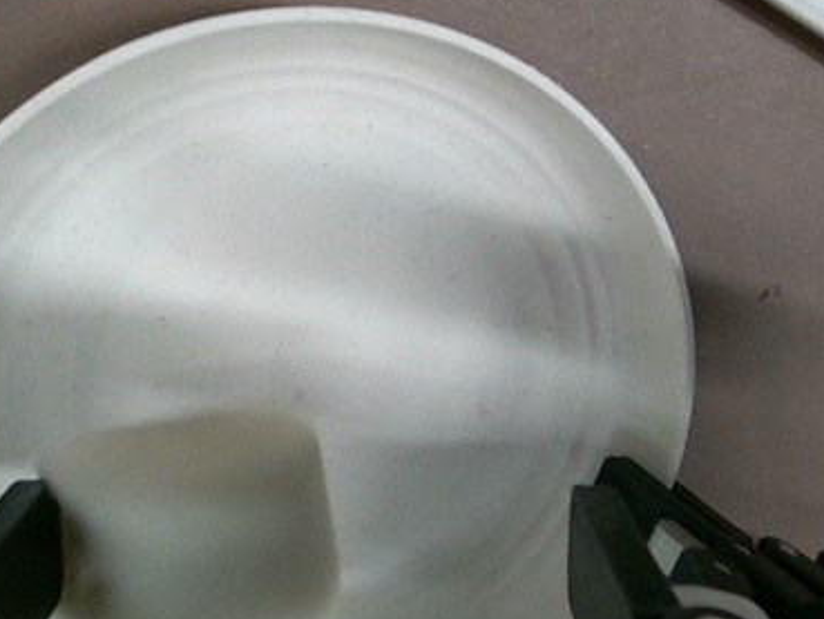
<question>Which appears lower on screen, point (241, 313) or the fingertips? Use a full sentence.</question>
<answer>In the image, the fingertips appear lower than point (241, 313).</answer>
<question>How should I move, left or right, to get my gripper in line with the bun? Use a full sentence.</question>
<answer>In the photo, the bun is found to the left of the gripper.</answer>
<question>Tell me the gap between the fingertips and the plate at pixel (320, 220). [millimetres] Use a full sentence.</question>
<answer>Measured from the fingertips, the plate is 74 mm away.</answer>
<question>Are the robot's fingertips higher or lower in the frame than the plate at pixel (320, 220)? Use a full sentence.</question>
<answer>In the frame, the robot's fingertips appear lower than the plate at pixel (320, 220).</answer>
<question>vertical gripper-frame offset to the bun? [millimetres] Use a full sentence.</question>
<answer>In the eye-in-hand camera, the up/down gap between the gripper's aim and the bun is 5 mm up.</answer>
